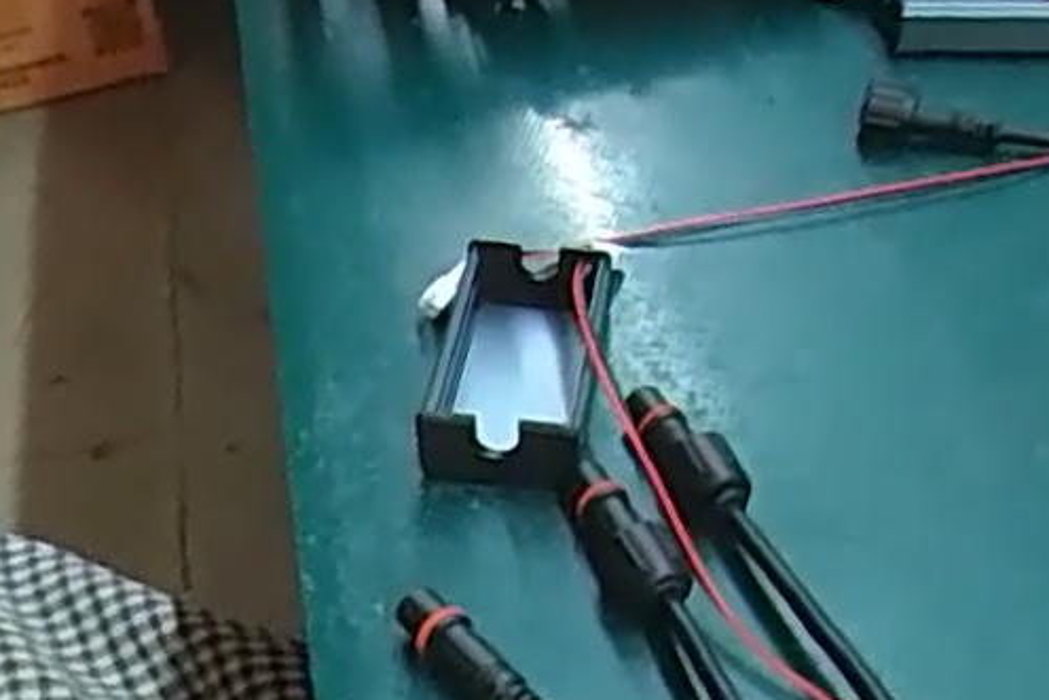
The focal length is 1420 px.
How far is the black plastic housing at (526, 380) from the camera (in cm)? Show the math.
Opposite edges: (519, 245), (477, 484)
True span ≈ 4.8 cm
Span in the image = √((519 - 477)² + (484 - 245)²) = 243 px
Distance = focal length × true span / span in the image = 1420 × 4.8 / 243 = 28.0 cm
